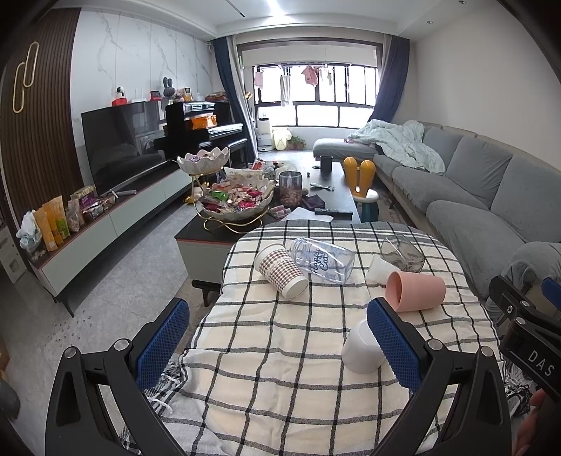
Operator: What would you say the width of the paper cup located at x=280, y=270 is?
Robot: 0.058 metres.
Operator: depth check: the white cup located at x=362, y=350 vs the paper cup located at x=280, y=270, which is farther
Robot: The paper cup.
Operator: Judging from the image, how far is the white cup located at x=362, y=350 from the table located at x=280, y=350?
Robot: 0.122 metres.
